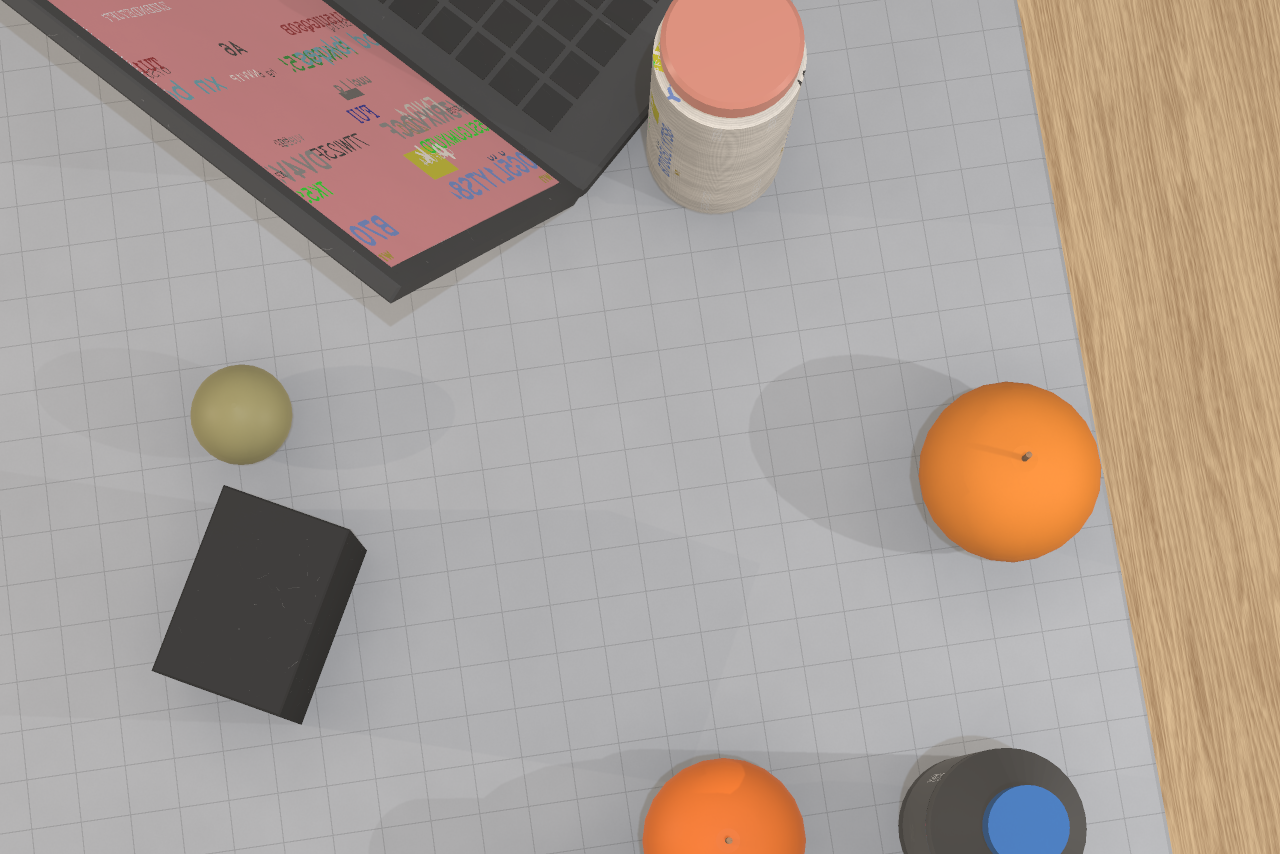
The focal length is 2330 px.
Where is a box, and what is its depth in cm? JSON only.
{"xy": [261, 605], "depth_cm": 92.9}
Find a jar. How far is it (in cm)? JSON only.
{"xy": [723, 99], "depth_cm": 88.7}
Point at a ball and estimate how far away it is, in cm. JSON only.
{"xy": [241, 414], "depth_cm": 97.2}
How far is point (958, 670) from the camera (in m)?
1.00
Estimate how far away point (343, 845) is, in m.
0.98
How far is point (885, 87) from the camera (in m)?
1.05
